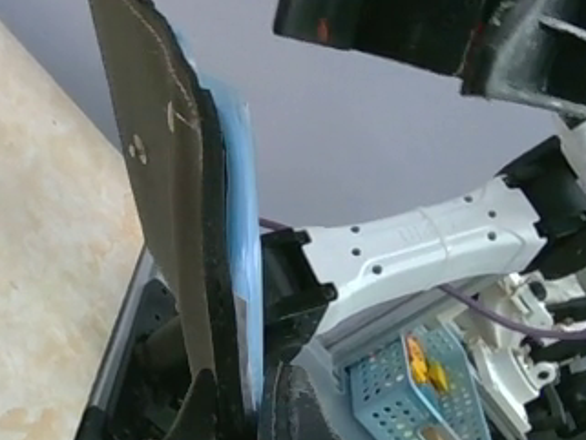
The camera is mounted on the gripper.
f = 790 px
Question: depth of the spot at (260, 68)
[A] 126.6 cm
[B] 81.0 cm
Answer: [B]

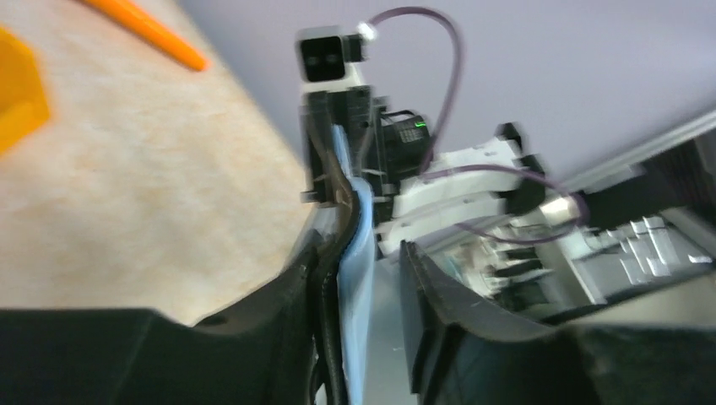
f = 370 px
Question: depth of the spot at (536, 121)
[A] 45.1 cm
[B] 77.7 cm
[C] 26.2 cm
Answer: [B]

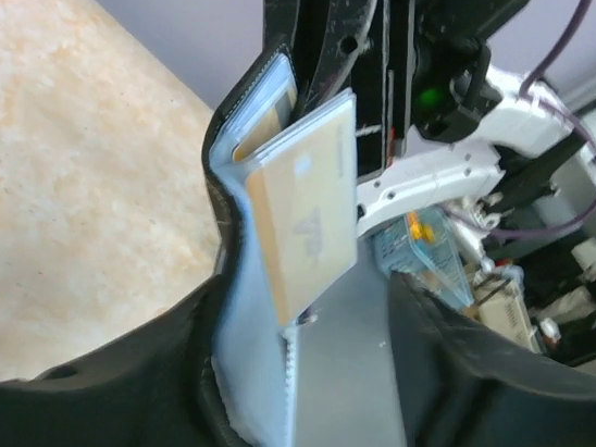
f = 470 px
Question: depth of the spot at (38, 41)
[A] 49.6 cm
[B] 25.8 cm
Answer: [A]

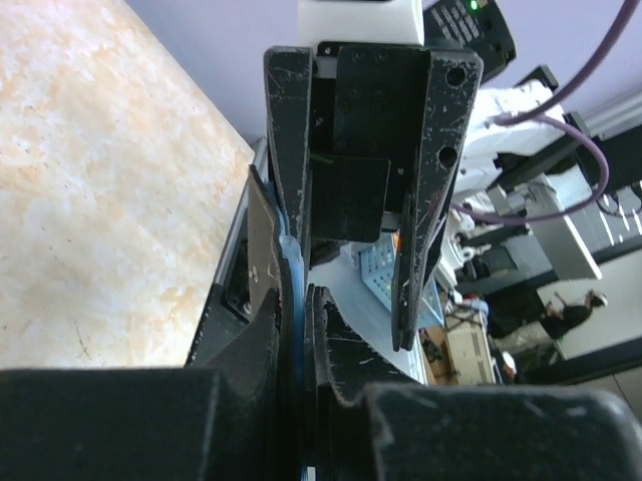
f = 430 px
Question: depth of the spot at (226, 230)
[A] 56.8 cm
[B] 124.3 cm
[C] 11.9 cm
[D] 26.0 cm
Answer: [A]

